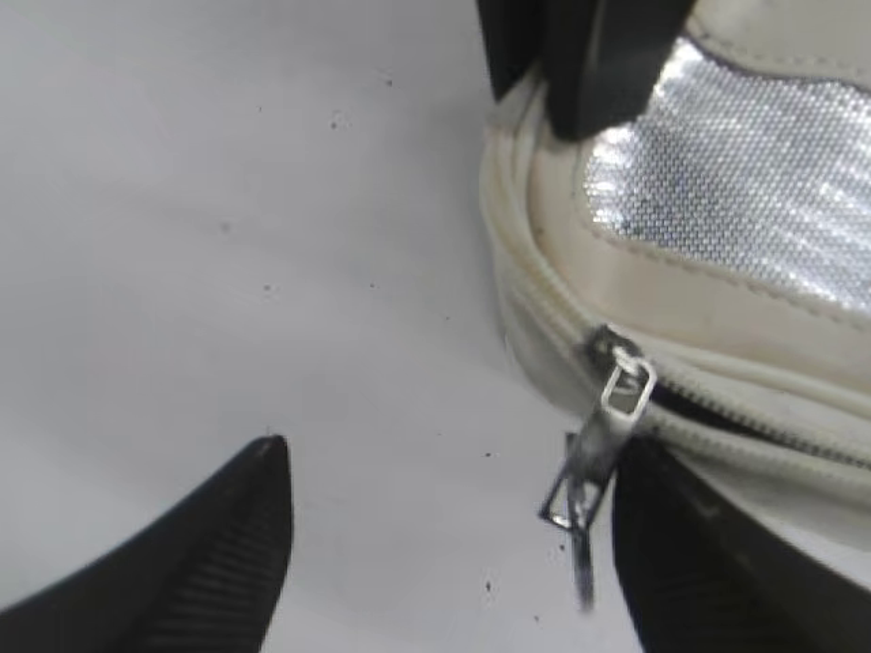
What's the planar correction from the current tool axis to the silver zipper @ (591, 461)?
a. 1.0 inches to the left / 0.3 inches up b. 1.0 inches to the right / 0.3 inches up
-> b
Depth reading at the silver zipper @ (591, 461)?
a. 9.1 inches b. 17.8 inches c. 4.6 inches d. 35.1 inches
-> c
